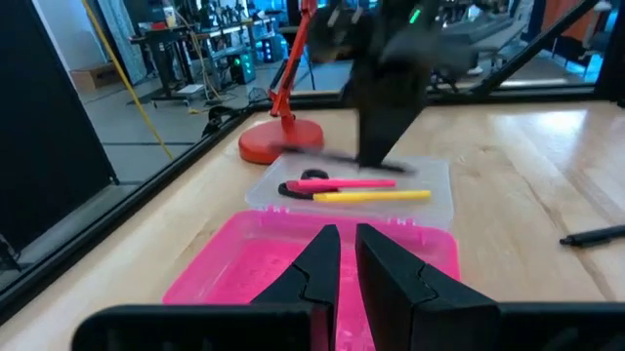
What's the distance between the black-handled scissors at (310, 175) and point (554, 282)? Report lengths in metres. 0.285 meters
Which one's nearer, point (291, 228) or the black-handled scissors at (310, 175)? Point (291, 228)
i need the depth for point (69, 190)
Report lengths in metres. 2.157 meters
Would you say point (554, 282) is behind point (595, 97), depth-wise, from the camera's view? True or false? False
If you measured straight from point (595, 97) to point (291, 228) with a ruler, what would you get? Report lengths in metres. 0.672 meters
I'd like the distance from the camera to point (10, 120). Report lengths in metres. 1.813 meters
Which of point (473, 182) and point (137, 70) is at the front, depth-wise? Point (473, 182)
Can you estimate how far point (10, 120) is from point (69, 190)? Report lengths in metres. 0.549 meters
